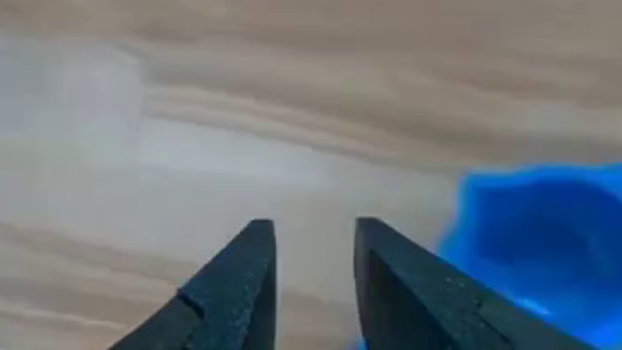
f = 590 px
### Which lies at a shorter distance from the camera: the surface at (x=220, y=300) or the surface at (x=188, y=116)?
surface at (x=220, y=300)

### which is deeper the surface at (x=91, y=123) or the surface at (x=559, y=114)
surface at (x=91, y=123)

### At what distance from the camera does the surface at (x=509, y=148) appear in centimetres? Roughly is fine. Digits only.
19

